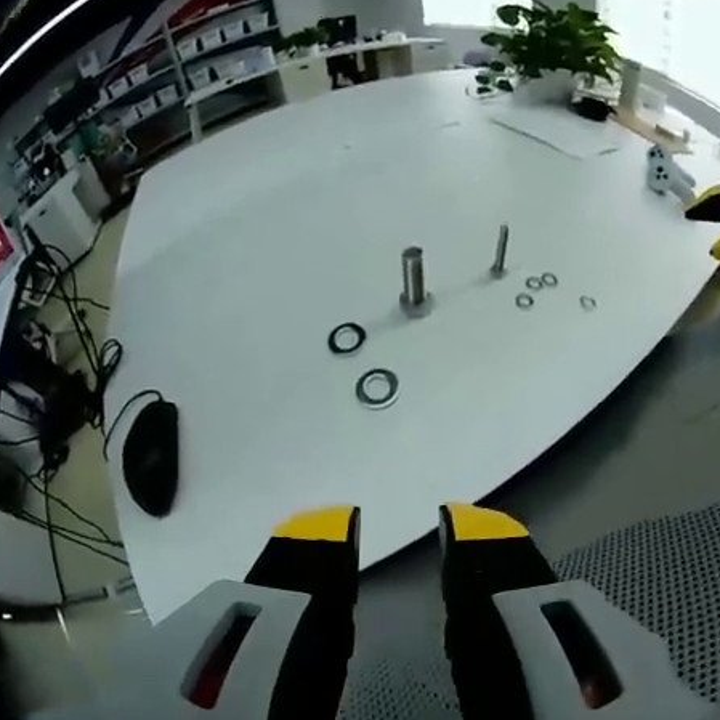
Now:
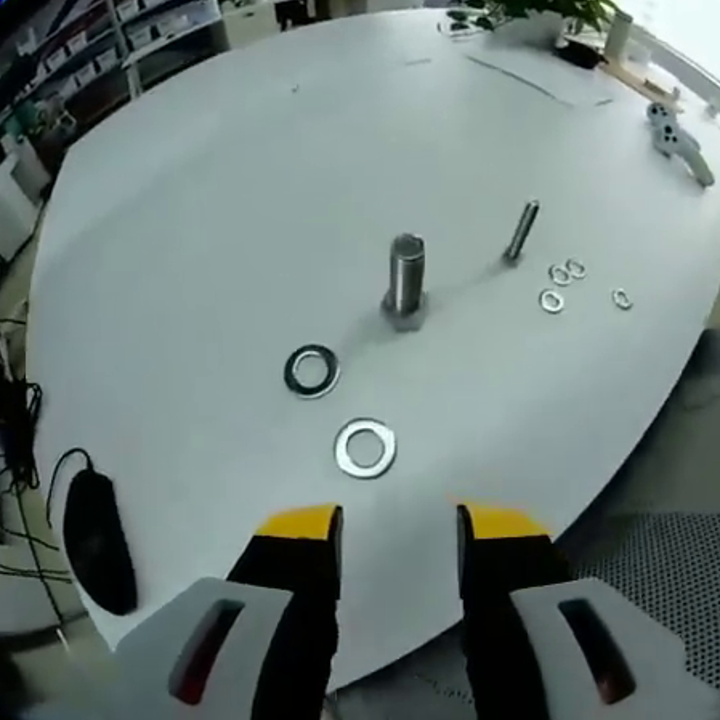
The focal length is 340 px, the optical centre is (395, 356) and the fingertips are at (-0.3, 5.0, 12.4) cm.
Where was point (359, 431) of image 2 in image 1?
[376, 377]
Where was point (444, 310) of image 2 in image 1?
[446, 305]
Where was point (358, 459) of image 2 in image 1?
[373, 396]
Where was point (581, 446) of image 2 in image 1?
[543, 402]
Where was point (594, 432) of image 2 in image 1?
[555, 393]
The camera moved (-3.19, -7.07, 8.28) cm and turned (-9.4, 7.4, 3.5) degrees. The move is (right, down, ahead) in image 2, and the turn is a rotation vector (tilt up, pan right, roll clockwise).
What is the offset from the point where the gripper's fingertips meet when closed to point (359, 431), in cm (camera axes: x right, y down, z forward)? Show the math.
In image 1: (376, 377)
Lens distortion: small
Corrected for the turn = (376, 377) rotated by (9.4, -7.4, -3.5) degrees = (331, 323)
Parallax in y = 323 - 431 = -108 px
Pixels from centre = 323 - 356 = -33 px
Depth = (focal length * move down - pixels from centre * move ahead) / parallax = (340 * (-7.07) - (-33) * 8.28) / (-108) = (-2403.8 - (-273.24)) / (-108) = -2130.56 / (-108) = 19.7 cm
Right of the camera = (x - centre x) * depth / focal length = (359 - 395) * 19.7 / 340 = -2.1 cm
Down from the camera = (y - centre y) * depth / focal length = (431 - 356) * 19.7 / 340 = 4.3 cm
Offset = (right, down, depth) - fingertips = (-2.1, 4.3, 19.7) - (-0.3, 5.0, 12.4) = (-1.8, -0.7, 7.3) cm
If I closed now, would that point be between the fingertips? no
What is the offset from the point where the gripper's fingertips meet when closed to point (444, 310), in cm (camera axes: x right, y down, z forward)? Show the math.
In image 1: (446, 305)
Lens distortion: small
Corrected for the turn = (446, 305) rotated by (9.4, -7.4, -3.5) degrees = (398, 245)
Parallax in y = 245 - 310 = -65 px
Pixels from centre = 245 - 356 = -111 px
Depth = (focal length * move down - pixels from centre * move ahead) / parallax = (340 * (-7.07) - (-111) * 8.28) / (-65) = (-2403.8 - (-919.08)) / (-65) = -1484.72 / (-65) = 22.8 cm
Right of the camera = (x - centre x) * depth / focal length = (444 - 395) * 22.8 / 340 = 3.3 cm
Down from the camera = (y - centre y) * depth / focal length = (310 - 356) * 22.8 / 340 = -3.1 cm
Offset = (right, down, depth) - fingertips = (3.3, -3.1, 22.8) - (-0.3, 5.0, 12.4) = (3.6, -8.1, 10.4) cm
If I closed now, would that point be between the fingertips? no
